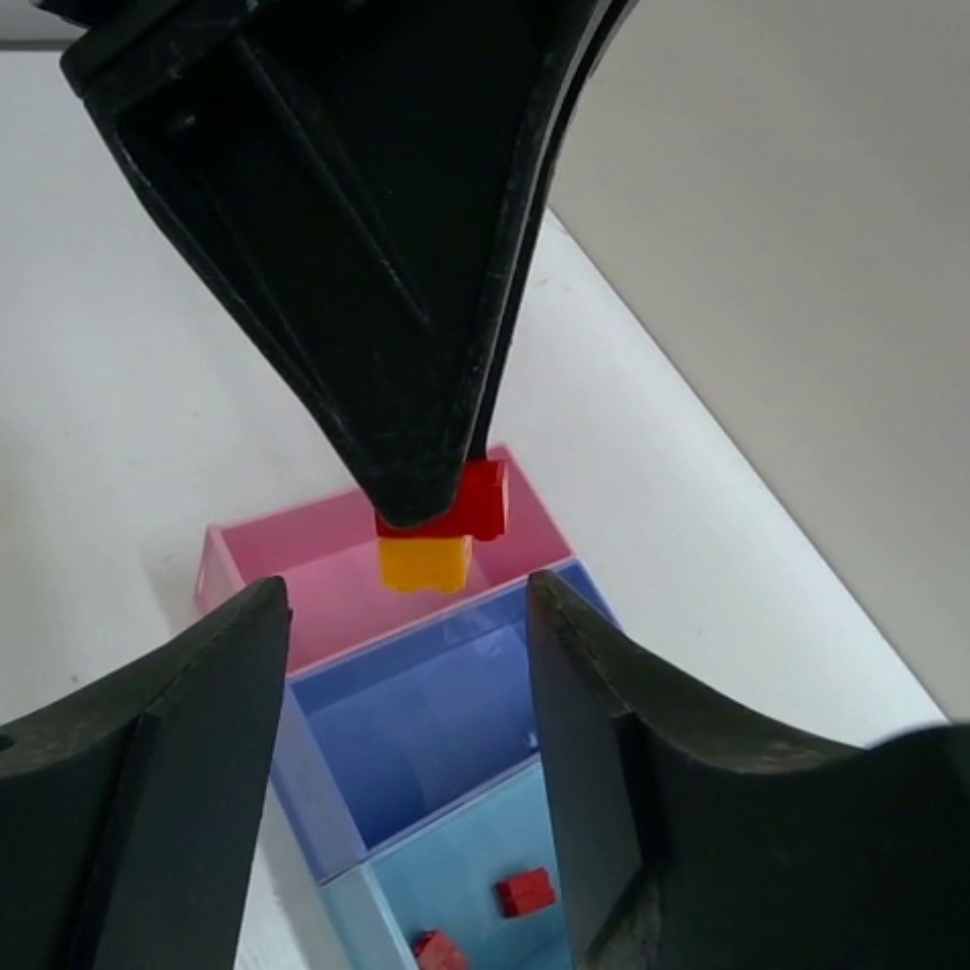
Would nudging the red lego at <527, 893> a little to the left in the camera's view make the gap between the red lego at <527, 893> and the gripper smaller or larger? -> smaller
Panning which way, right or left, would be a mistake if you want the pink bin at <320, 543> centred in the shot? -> right
